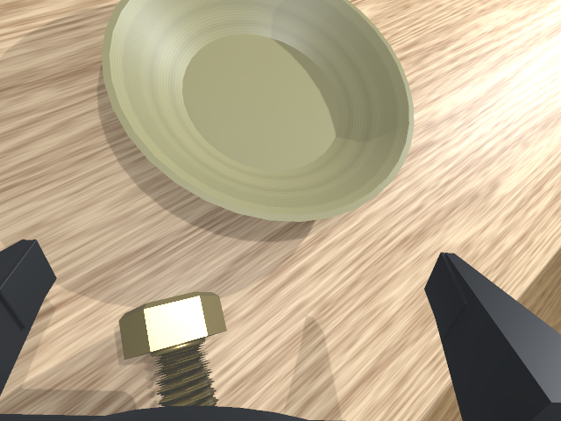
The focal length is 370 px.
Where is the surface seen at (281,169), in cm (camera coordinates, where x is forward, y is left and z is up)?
(18.3, -0.1, 2.0)

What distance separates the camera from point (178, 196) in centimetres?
16.7

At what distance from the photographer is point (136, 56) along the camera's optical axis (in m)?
0.167

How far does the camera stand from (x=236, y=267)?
163mm

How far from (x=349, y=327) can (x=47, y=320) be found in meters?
0.123

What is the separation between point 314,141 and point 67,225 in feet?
0.401

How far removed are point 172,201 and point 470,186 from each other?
0.570ft

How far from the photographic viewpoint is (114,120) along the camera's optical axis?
17.1cm

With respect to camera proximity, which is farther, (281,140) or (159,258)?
(281,140)

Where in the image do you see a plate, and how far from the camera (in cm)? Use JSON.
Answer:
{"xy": [261, 101], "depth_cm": 19.5}

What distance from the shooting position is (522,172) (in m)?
0.241

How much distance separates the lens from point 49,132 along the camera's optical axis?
0.527 ft

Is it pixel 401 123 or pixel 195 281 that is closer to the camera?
pixel 195 281

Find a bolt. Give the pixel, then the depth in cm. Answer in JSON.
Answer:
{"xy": [171, 331], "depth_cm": 11.8}

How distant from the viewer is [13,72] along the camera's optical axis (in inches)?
6.51

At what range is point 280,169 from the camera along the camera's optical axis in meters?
0.183

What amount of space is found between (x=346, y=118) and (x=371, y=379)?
133mm

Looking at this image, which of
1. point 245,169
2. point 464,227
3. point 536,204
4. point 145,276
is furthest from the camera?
point 536,204

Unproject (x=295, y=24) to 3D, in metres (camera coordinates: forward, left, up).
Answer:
(0.214, -0.009, 0.108)
